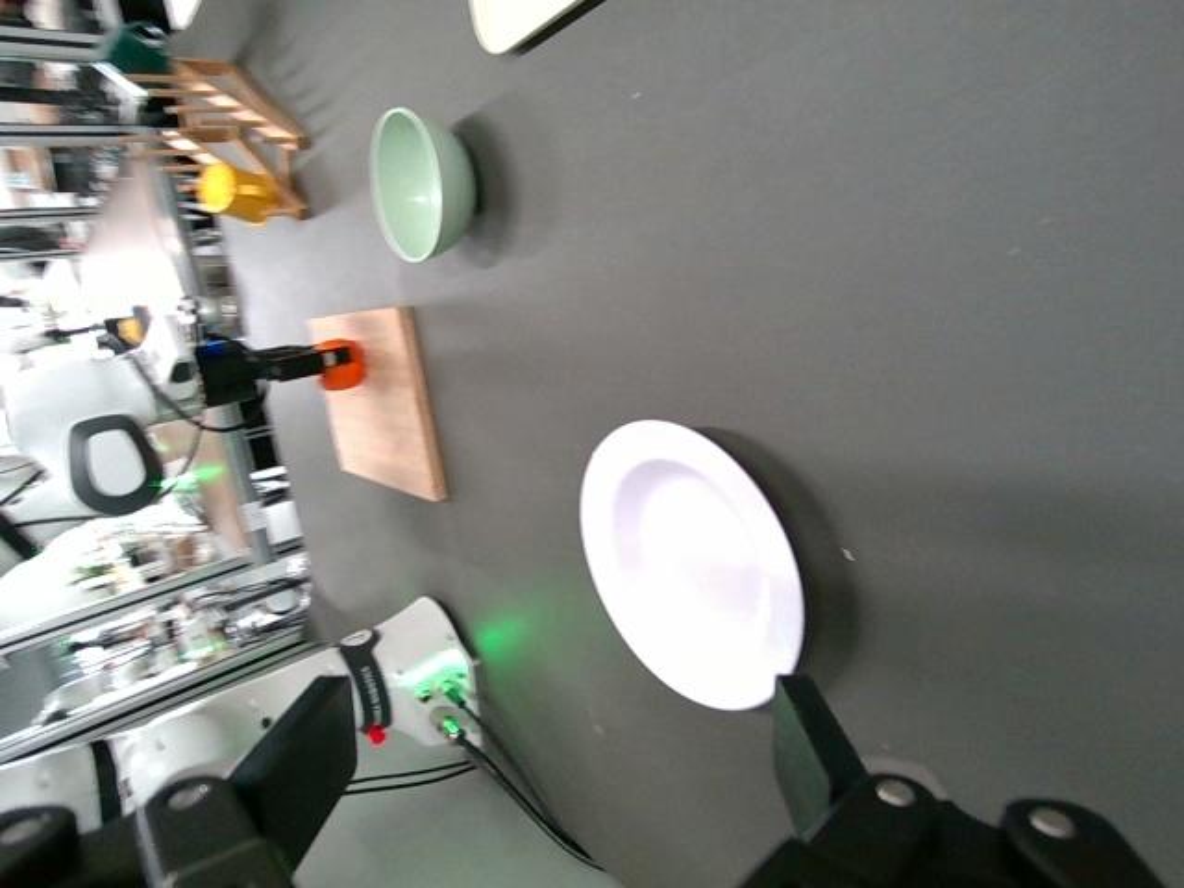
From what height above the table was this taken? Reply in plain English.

The camera is at 14.4 inches.

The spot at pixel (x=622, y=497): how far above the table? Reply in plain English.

Its height is 1.0 inches.

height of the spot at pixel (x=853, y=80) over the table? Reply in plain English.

It's 0.0 inches up.

